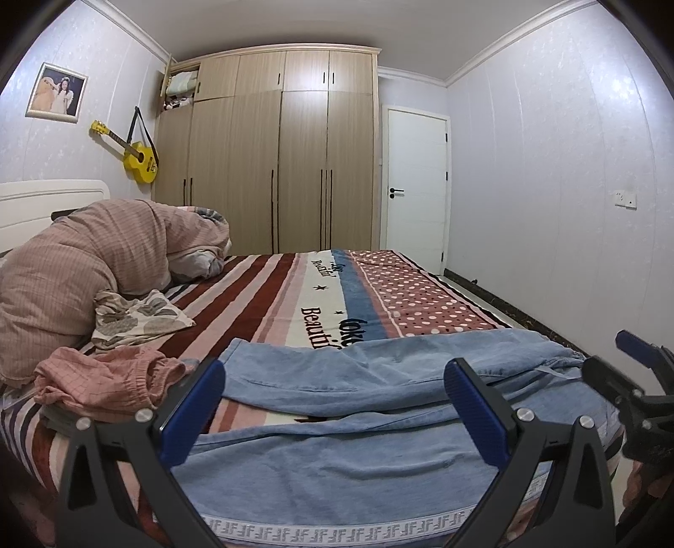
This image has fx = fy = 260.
Where in the image can you see a bed? -> (295,295)
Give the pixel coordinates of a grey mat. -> grey mat not found
Range to the striped blanket seen at (270,295)? In cm, please. Roughly is fine. Write numbers in words. -> eighty-one centimetres
